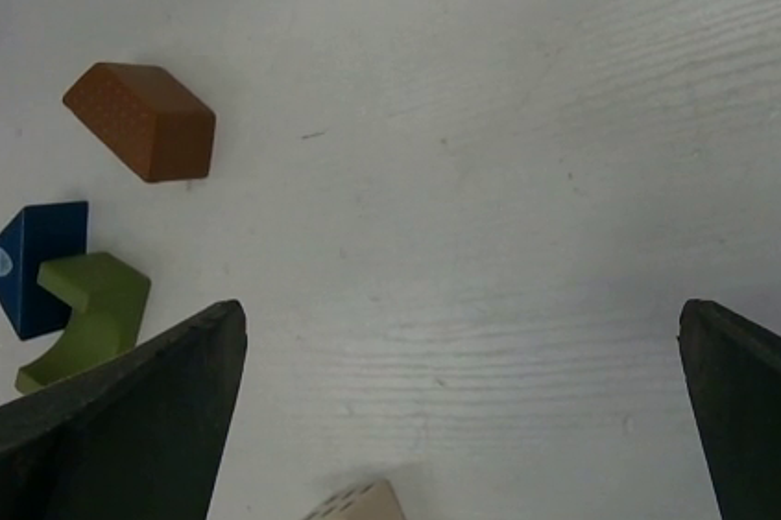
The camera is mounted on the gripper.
The estimate for the length of the orange-brown block at (148, 118) is 5.4 cm.
The physical width of the orange-brown block at (148, 118) comes out to 3.5 cm.
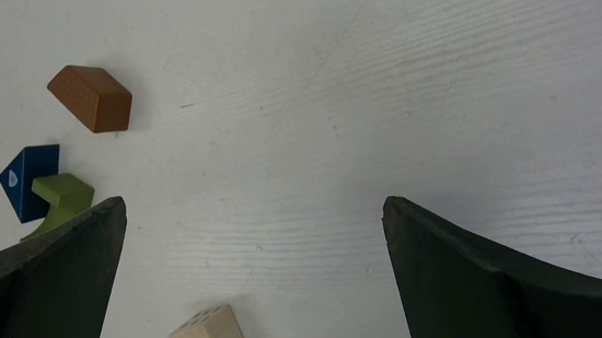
The estimate for the length of the brown block at (100, 101) is 5.4 cm.
The physical width of the brown block at (100, 101) comes out to 3.5 cm.
